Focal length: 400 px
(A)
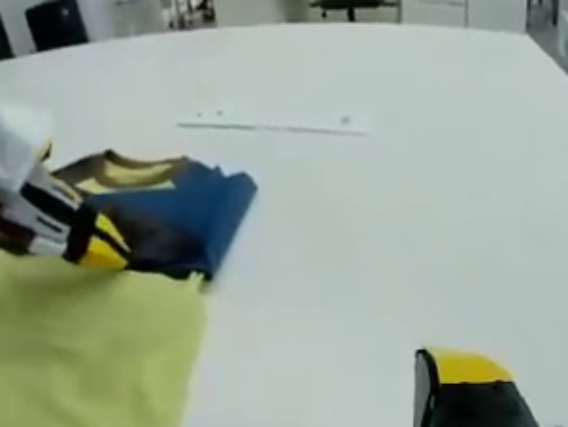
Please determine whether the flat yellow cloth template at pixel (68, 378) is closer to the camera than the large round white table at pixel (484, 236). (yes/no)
Yes
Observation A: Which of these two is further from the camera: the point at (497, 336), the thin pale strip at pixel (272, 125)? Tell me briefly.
The thin pale strip at pixel (272, 125), I'd say.
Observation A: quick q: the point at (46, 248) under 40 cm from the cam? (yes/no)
Yes
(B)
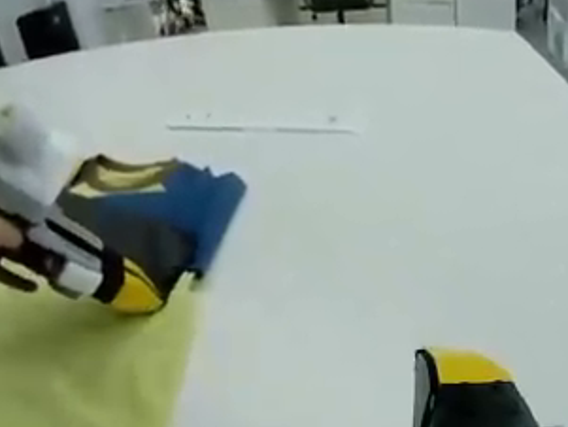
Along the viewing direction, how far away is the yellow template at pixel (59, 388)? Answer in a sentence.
It's about 26.4 cm away.
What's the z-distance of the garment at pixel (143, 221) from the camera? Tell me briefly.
41.6 cm or so.
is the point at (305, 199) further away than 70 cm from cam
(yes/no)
No
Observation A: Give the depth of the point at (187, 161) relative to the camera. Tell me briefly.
50.5 cm.
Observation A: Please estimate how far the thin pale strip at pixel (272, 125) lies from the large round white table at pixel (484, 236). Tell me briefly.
About 33.9 cm apart.
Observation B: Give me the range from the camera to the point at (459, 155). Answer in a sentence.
It's 47.1 cm away.
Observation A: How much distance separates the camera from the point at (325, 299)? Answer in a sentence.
The point at (325, 299) sits about 32.9 cm away.
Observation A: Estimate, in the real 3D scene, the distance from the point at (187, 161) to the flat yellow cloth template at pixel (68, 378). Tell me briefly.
About 31.6 cm, straight-line.
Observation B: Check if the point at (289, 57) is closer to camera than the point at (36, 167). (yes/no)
No
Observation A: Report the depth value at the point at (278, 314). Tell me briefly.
32.1 cm or so.
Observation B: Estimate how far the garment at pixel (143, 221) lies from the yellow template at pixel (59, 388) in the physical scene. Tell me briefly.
Approximately 20.6 cm.
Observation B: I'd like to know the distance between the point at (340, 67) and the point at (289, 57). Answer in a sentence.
I'd say 13.3 cm.
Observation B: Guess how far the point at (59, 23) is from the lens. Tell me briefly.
228.6 cm or so.
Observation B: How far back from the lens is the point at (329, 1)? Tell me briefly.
Maybe 288.4 cm.
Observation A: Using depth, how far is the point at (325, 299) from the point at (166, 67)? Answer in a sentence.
It comes to 72.4 cm.
